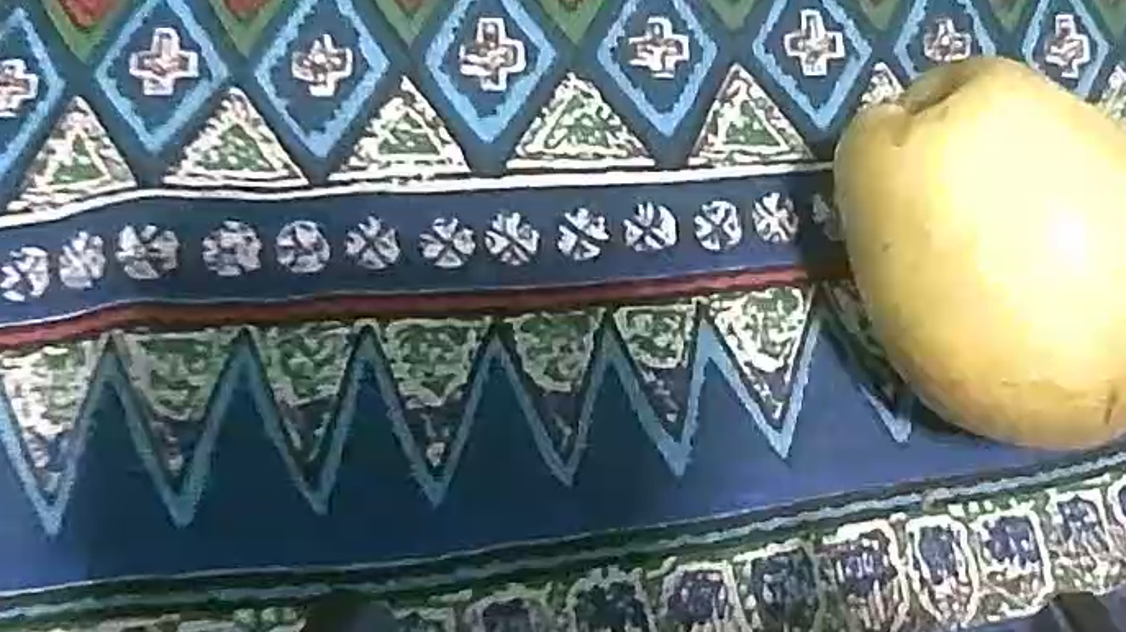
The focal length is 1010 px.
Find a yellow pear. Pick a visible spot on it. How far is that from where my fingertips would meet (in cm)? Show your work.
Where the fingertips would meet: at (704, 597), depth ≈ 13.1 cm
Yellow pear: at (1018, 239), depth ≈ 16.4 cm
Ahead = object depth − fingertip depth = 16.4 − 13.1 = 3.3 cm
Right of the fingertips ≈ 5.3 cm
Down from the fingertips ≈ -5.1 cm
Distance = √(ahead² + right² + down²) = √(3.3² + 5.3² + (-5.1)²) = 8.1 cm
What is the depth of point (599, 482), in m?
0.19
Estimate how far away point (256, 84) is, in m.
0.18
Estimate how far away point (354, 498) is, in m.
0.17
